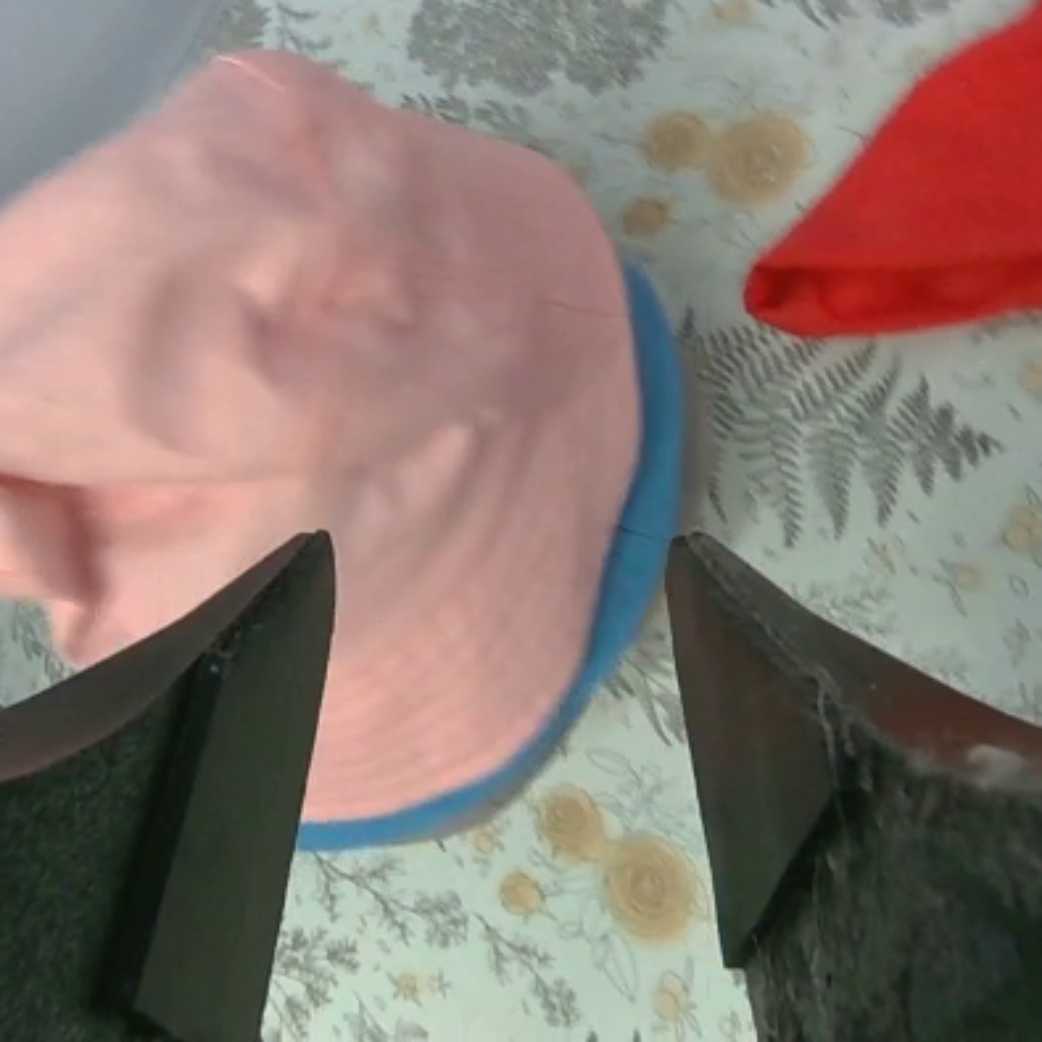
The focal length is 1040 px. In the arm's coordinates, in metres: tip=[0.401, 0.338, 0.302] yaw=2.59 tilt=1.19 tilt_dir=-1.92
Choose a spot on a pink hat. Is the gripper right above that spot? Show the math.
Pink hat: at (299, 304)
Going straight down, the gripper lands at: (847, 646)
Offset right in the picture ≈ -0.079 m
Offset up in the picture ≈ 0.070 m
Picture right, in the arm's axes = (cos(yaw), sin(yaw)) = (cos(2.59), sin(2.59)) = (-0.852, 0.524)
Picture up, in the arm's axes = (-sin(yaw), cos(yaw)) = (-0.524, -0.852)
Move = offset right * picture right + offset up * picture up = -0.079 * (-0.852, 0.524) + 0.070 * (-0.524, -0.852) = (0.031, -0.101) m
New position = tip + move = (0.401, 0.338) + (0.031, -0.101) = (0.432, 0.237) m
Length of the move = sqrt(0.031^2 + (-0.101)^2) = 0.106 m
Lined up (within 0.02 m)? 0.106 >= 0.02, so no
